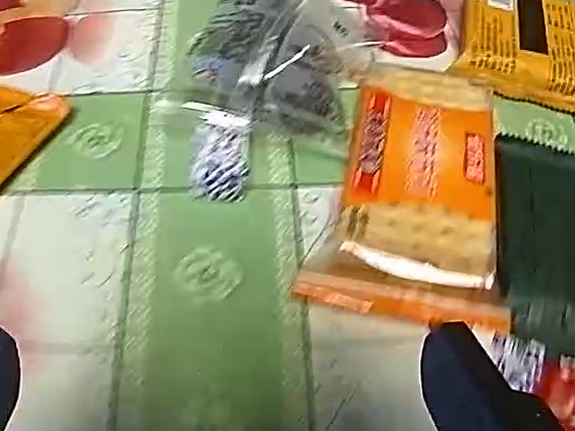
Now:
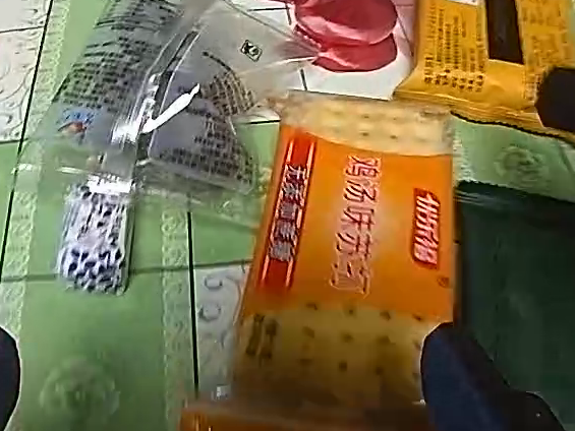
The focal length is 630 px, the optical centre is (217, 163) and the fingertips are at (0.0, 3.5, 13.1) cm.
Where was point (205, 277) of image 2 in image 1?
[304, 193]
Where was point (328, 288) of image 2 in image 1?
[404, 192]
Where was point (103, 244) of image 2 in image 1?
[230, 159]
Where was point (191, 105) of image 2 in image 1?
[301, 60]
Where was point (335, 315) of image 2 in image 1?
[410, 212]
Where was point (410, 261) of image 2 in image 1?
[464, 179]
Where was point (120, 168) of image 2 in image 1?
[243, 105]
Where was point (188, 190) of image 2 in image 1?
[292, 129]
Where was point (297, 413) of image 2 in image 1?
[385, 281]
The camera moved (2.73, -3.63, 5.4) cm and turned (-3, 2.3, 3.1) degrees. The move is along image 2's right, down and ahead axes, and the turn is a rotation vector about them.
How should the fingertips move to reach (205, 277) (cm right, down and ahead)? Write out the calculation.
In image 1: (304, 193)
Lens distortion: small
Without the rotation = (304, 193) rotated by (3, -2.3, -3.1) degrees = (279, 156)
Disparity in y = 156 - 277 = -121 px
Pixels from centre = 156 - 163 = -7 px
Depth = (focal length × move down - pixels from centre × move ahead) / disparity = (630 × (-3.63) - (-7) × 5.4) / (-121) = (-2286.9 - (-37.8)) / (-121) = -2249.1 / (-121) = 18.6 cm
Right of the camera = (x - centre x) × depth / focal length = (205 - 217) × 18.6 / 630 = -0.4 cm
Down from the camera = (y - centre y) × depth / focal length = (277 - 163) × 18.6 / 630 = 3.4 cm
From the fingertips = (right, down, depth) - fingertips = (-0.4, 3.4, 18.6) - (0.0, 3.5, 13.1) = (-0.4, -0.1, 5.5) cm
Between the fingers? no
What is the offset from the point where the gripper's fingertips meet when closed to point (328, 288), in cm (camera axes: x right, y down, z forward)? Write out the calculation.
In image 1: (404, 192)
Lens distortion: small
Without the rotation = (404, 192) rotated by (3, -2.3, -3.1) degrees = (377, 150)
Disparity in y = 150 - 288 = -138 px
Pixels from centre = 150 - 163 = -13 px
Depth = (focal length × move down - pixels from centre × move ahead) / disparity = (630 × (-3.63) - (-13) × 5.4) / (-138) = (-2286.9 - (-70.2)) / (-138) = -2216.7 / (-138) = 16.1 cm
Right of the camera = (x - centre x) × depth / focal length = (328 - 217) × 16.1 / 630 = 2.8 cm
Down from the camera = (y - centre y) × depth / focal length = (288 - 163) × 16.1 / 630 = 3.2 cm
From the fingertips = (right, down, depth) - fingertips = (2.8, 3.2, 16.1) - (0.0, 3.5, 13.1) = (2.8, -0.3, 3.0) cm
Between the fingers? no
